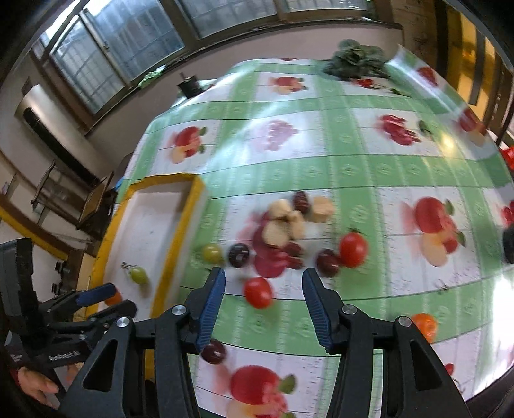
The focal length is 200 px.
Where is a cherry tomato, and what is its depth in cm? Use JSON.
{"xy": [257, 293], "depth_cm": 18.1}
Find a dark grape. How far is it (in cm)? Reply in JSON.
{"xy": [213, 352], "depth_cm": 16.5}
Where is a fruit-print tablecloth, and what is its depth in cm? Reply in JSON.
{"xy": [353, 160], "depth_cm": 24.9}
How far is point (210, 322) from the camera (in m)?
0.077
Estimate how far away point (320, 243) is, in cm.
21.1
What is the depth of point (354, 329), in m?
0.062
